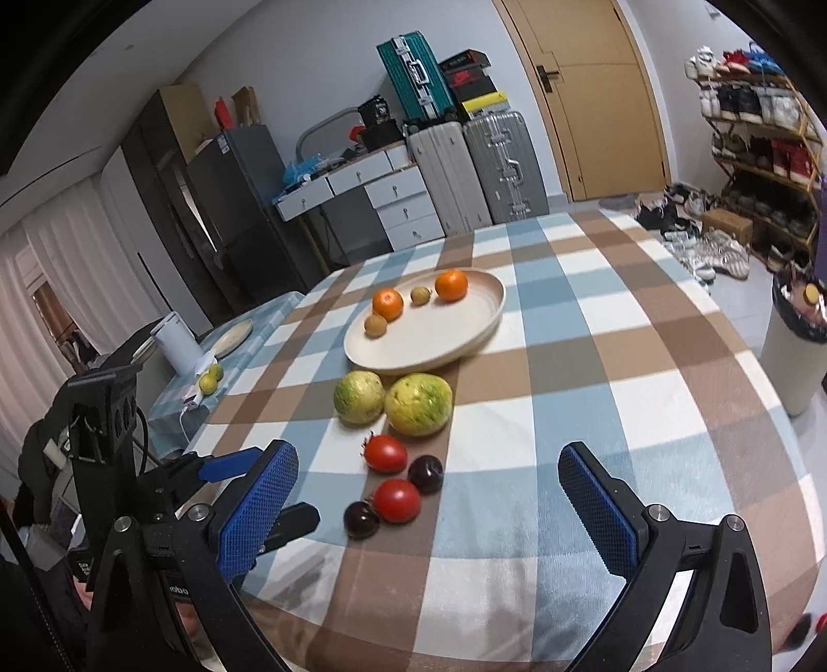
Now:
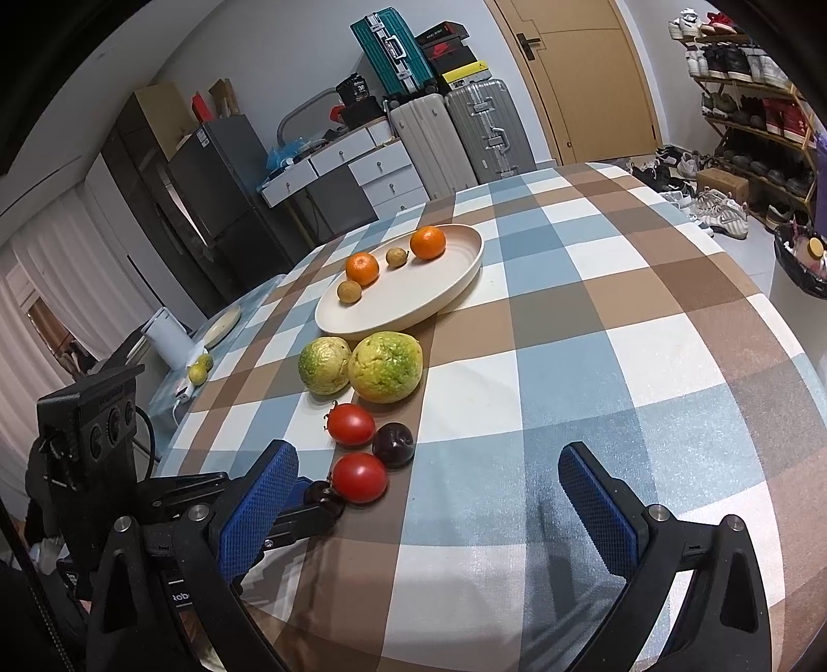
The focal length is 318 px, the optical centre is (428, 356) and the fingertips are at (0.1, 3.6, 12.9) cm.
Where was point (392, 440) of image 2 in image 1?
[427, 470]
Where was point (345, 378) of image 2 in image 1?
[377, 410]
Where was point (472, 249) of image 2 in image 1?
[493, 296]
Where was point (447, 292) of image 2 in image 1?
[473, 339]
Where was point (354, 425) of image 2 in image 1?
[389, 454]
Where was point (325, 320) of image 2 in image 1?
[353, 351]
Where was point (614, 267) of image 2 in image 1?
[620, 323]
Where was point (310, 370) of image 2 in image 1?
[347, 401]
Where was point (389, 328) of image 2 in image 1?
[421, 368]
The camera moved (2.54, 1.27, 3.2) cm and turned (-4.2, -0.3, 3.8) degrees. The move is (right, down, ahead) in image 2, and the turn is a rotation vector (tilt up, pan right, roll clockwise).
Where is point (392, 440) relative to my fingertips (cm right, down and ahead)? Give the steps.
Same point in image 1: (427, 470)
Lens distortion: small
Corrected for the turn = (427, 470) rotated by (4.2, 0.3, -3.8) degrees = (435, 444)
Shift in x = 435 - 392 = 43 px
Pixels from centre = 435 - 428 = 7 px
Depth = (focal length * move right - pixels from centre * move ahead) / shift = (318 * 2.54 - 7 * 3.2) / 43 = (807.72 - 22.4) / 43 = 785.32 / 43 = 18.3 cm
Right of the camera: about -2.1 cm
Down from the camera: about 5.0 cm
Offset = (right, down, depth) - fingertips = (-2.1, 5.0, 18.3) - (0.1, 3.6, 12.9) = (-2.2, 1.4, 5.4) cm
Between the fingers? no
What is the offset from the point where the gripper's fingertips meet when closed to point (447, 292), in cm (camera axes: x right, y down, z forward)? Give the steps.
Same point in image 1: (473, 339)
Lens distortion: small
Corrected for the turn = (473, 339) rotated by (4.2, 0.3, -3.8) degrees = (473, 312)
Shift in x = 473 - 447 = 26 px
Pixels from centre = 473 - 428 = 45 px
Depth = (focal length * move right - pixels from centre * move ahead) / shift = (318 * 2.54 - 45 * 3.2) / 26 = (807.72 - 144) / 26 = 663.72 / 26 = 25.5 cm
Right of the camera: about 1.6 cm
Down from the camera: about -5.3 cm
Offset = (right, down, depth) - fingertips = (1.6, -5.3, 25.5) - (0.1, 3.6, 12.9) = (1.5, -8.9, 12.6) cm
Between the fingers? no
